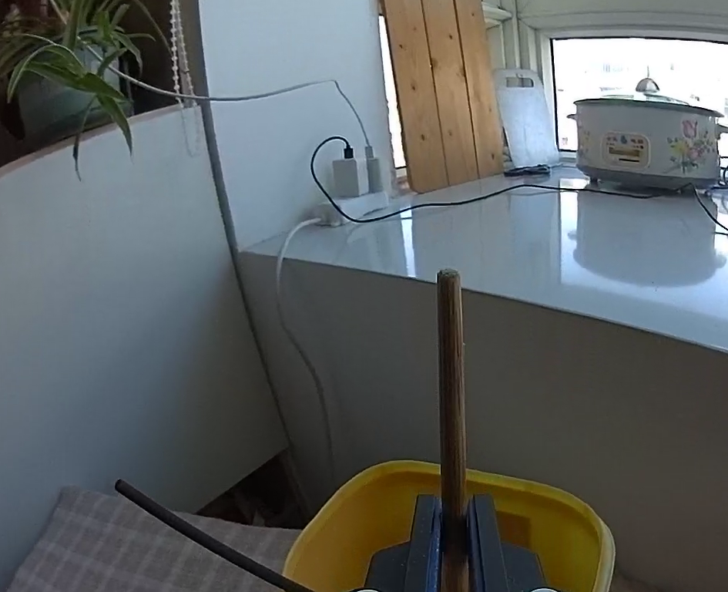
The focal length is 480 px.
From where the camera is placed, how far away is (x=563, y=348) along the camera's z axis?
11.64 inches

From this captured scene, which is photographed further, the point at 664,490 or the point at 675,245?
the point at 675,245

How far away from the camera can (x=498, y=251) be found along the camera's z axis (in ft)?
1.392

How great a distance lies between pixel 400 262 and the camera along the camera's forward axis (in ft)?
1.417

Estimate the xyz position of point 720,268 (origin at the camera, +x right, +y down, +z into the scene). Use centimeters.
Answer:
(30.1, -3.8, 32.5)

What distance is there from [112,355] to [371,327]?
32.7cm

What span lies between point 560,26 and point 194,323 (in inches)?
36.42

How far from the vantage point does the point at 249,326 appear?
2.130 ft

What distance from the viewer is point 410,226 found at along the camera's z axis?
566 mm

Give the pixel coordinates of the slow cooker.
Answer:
(648,135)

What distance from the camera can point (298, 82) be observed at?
2.014 ft

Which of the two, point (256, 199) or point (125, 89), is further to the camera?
point (256, 199)

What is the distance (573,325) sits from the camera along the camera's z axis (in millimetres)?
286

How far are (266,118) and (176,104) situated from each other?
5.02 inches

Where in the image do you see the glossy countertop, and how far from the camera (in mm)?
[617, 258], 370 mm

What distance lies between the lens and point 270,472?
29.30 inches

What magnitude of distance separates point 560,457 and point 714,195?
0.612 m

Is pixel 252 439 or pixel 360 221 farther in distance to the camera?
pixel 252 439

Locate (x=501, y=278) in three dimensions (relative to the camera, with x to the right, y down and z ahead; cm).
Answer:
(10.6, -1.5, 35.8)
